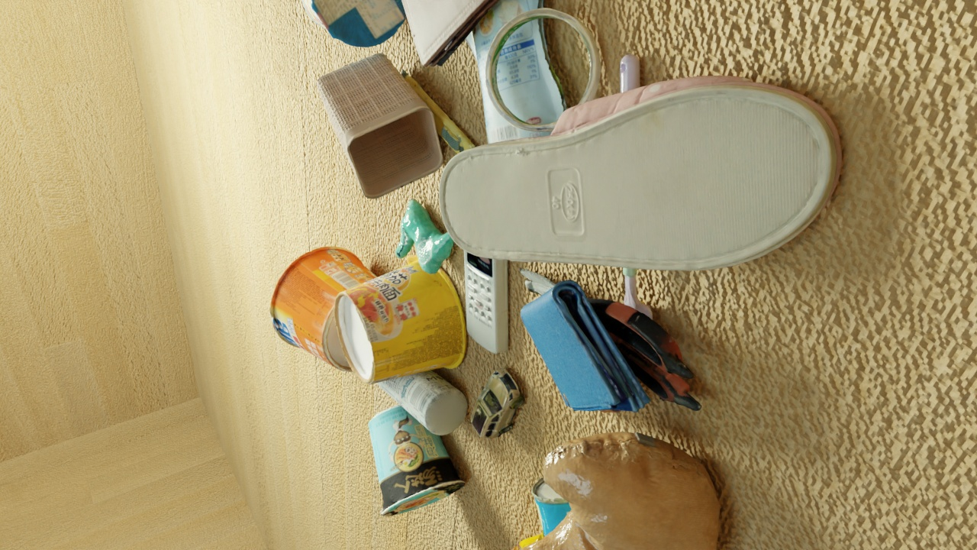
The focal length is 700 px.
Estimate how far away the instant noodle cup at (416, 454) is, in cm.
90.2
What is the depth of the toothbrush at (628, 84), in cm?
48.9
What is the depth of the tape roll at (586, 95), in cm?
50.7
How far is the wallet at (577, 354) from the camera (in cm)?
54.0
